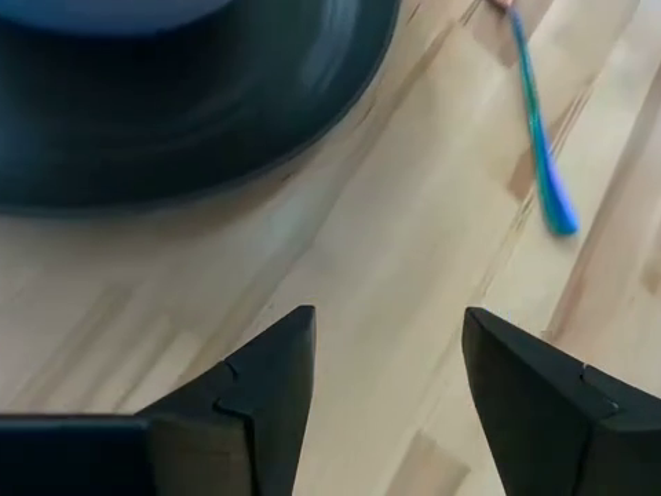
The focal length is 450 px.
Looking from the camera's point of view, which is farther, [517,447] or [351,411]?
[351,411]

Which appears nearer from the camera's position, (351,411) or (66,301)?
(66,301)

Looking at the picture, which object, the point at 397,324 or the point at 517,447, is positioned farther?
the point at 397,324

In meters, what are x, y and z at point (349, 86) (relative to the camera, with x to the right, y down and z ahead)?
(0.008, -0.064, 0.178)

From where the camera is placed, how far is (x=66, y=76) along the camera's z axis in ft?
0.552

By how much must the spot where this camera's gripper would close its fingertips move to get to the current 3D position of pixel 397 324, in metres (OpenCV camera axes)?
(0.013, 0.013, 0.085)

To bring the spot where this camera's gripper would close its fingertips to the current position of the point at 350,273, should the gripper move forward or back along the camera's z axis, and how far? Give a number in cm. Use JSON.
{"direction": "forward", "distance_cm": 8.3}

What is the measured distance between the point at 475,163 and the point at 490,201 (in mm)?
21

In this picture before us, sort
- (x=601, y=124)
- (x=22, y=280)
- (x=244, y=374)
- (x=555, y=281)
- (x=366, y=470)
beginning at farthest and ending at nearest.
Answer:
(x=601, y=124)
(x=555, y=281)
(x=366, y=470)
(x=22, y=280)
(x=244, y=374)

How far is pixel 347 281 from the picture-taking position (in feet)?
0.625

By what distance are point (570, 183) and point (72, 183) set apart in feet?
0.781

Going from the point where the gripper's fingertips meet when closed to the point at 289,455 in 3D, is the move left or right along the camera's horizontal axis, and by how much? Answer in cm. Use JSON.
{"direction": "left", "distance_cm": 2.4}

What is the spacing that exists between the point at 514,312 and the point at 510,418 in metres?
0.147

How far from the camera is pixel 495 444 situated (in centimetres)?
8.6

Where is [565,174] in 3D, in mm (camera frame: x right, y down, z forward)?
(132, -41, 242)

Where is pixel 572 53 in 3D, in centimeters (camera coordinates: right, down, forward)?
(14.9, -12.0, 26.5)

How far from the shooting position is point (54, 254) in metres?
0.161

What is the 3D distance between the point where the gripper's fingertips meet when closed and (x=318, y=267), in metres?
0.083

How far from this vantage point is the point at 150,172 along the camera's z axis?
0.535ft

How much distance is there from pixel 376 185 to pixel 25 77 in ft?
0.456

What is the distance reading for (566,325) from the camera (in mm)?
221

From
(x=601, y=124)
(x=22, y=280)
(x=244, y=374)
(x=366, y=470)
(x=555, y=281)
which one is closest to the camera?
(x=244, y=374)

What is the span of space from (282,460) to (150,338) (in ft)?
0.338

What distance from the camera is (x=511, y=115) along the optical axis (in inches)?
9.38

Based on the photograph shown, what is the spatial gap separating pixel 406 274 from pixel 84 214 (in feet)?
0.415

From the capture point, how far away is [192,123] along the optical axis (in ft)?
0.587

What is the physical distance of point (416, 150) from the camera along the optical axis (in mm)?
215
